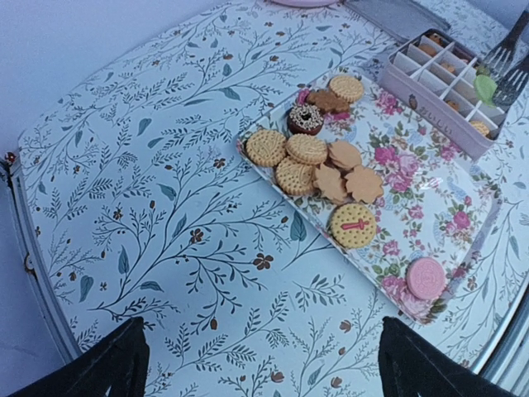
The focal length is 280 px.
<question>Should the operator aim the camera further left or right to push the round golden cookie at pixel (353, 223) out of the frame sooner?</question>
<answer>Left</answer>
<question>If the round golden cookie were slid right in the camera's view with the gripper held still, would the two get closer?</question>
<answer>No</answer>
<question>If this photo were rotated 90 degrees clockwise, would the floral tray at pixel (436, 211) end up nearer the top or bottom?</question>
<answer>Bottom</answer>
